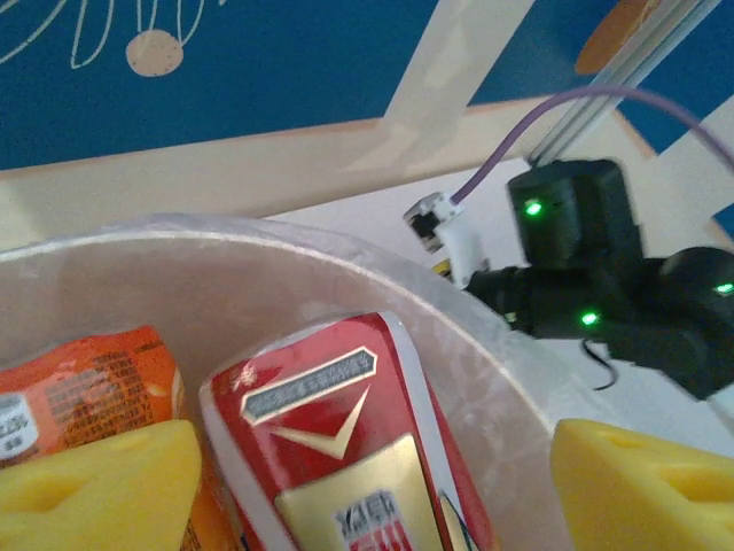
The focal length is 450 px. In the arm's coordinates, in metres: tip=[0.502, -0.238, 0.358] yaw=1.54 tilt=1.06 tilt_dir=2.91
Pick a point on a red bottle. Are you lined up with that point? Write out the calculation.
Red bottle: pixel (345, 460)
Where the gripper would land, going straight down: (342, 464)
Error right in the image ~ 0.001 m
Error up in the image ~ 0.001 m
Image right, in the arm's axes = (cos(yaw), sin(yaw)) = (cos(1.54), sin(1.54)) = (0.031, 1.000)
Image up, in the arm's axes = (-sin(yaw), cos(yaw)) = (-1.000, 0.031)
Move = error right * image right + error up * image up = 0.001 * (0.031, 1.000) + 0.001 * (-1.000, 0.031) = (-0.001, 0.001) m
Target = tip + move = (0.502, -0.238) + (-0.001, 0.001) = (0.501, -0.237) m
Length of the move = sqrt((-0.001)**2 + 0.001**2) = 0.001 m
Lined up (within 0.02 m)? 0.001 < 0.02, so yes
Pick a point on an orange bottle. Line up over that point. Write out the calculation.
Orange bottle: pixel (86, 385)
Where the gripper would land, going straight down: (342, 464)
Error right in the image ~ -0.066 m
Error up in the image ~ 0.019 m
Image right, in the arm's axes = (cos(yaw), sin(yaw)) = (cos(1.54), sin(1.54)) = (0.031, 1.000)
Image up, in the arm's axes = (-sin(yaw), cos(yaw)) = (-1.000, 0.031)
Move = error right * image right + error up * image up = -0.066 * (0.031, 1.000) + 0.019 * (-1.000, 0.031) = (-0.021, -0.065) m
Target = tip + move = (0.502, -0.238) + (-0.021, -0.065) = (0.481, -0.303) m
Length of the move = sqrt((-0.021)**2 + (-0.065)**2) = 0.068 m
Lined up to begin with (within 0.02 m)? 0.068 >= 0.02, so no
